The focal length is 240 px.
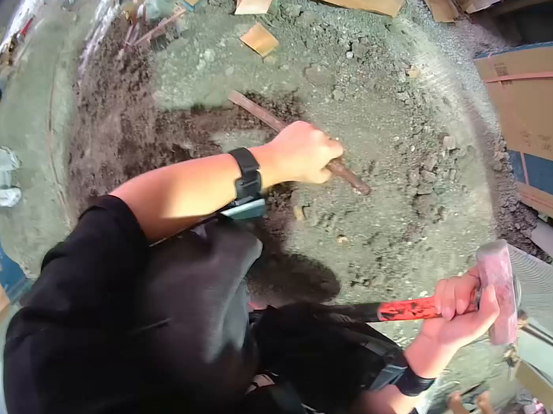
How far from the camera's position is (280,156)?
0.995ft

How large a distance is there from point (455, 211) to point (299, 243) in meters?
0.41

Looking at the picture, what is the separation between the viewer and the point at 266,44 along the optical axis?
0.42 m

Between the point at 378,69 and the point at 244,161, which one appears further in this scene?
the point at 378,69

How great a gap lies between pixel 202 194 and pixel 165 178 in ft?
0.15

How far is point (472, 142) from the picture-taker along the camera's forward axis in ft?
1.40

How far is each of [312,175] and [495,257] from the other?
23.7 cm

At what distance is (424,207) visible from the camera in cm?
48.0

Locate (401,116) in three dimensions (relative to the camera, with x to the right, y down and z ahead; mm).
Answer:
(255, -194, 434)

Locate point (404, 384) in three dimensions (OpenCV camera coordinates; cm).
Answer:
(15.7, 22.8, 21.5)

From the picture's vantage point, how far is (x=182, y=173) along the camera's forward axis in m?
0.23

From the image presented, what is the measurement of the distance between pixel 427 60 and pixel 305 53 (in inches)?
10.66

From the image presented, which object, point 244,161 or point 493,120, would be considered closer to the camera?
point 244,161

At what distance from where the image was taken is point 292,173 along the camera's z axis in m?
0.31

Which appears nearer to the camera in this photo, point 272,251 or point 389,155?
point 389,155

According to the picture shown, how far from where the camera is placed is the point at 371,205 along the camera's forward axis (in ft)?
1.72

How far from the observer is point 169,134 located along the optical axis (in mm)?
471

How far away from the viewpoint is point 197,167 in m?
0.24

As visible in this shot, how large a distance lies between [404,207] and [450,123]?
234 mm

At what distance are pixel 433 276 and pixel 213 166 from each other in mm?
657

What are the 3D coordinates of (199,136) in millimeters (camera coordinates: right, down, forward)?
(-162, -147, 475)
